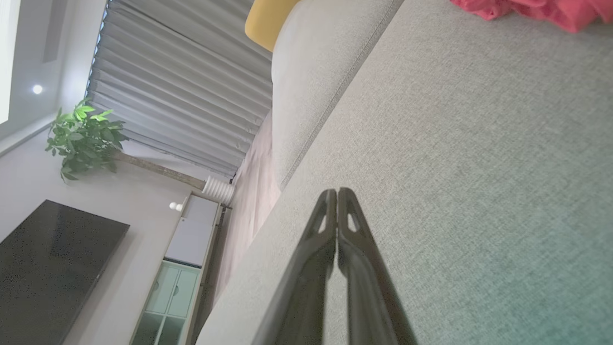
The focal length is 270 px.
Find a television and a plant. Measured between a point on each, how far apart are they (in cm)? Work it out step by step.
Television: pixel (39, 270), depth ≈ 192.6 cm
Plant: pixel (83, 136), depth ≈ 283.1 cm
Offset across the image ≈ 121.4 cm
Depth offset = 283.1 − 192.6 = 90.5 cm
Distance = √(offset across the image² + depth offset²) = √(121.4² + 90.5²) = 151.4 cm
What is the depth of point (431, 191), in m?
0.175
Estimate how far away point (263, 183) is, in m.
2.328
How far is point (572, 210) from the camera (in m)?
0.113
